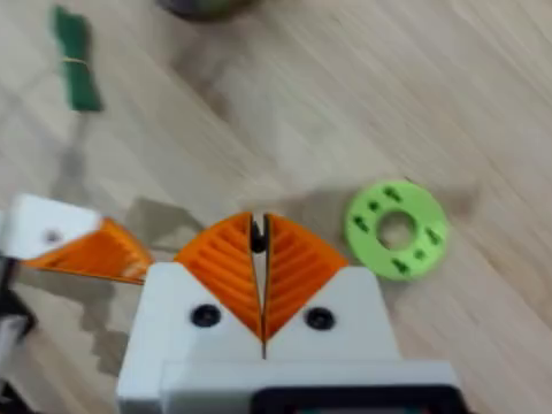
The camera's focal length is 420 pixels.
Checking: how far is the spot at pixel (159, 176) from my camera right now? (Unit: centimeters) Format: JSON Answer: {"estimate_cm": 42.1}
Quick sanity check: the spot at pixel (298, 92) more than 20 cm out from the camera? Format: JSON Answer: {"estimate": true}
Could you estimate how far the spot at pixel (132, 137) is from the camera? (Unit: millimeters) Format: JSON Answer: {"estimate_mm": 421}
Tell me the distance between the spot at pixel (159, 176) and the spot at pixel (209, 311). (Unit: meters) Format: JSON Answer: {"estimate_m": 0.302}
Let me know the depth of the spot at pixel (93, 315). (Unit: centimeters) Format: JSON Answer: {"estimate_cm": 43.0}
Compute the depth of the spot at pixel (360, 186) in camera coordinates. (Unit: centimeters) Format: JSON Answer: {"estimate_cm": 40.9}
